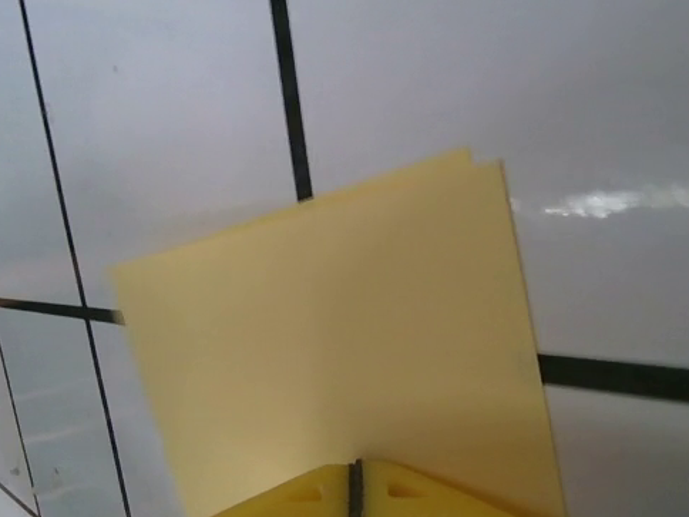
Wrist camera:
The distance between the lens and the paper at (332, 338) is 92 mm.
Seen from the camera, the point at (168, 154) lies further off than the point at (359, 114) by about 36 mm.
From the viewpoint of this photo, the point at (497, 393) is 73 mm away.
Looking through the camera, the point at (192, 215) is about 114 mm away.
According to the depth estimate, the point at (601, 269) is 61 mm from the camera.
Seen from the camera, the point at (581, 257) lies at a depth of 63 mm.
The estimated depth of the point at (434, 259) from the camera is 76 mm.
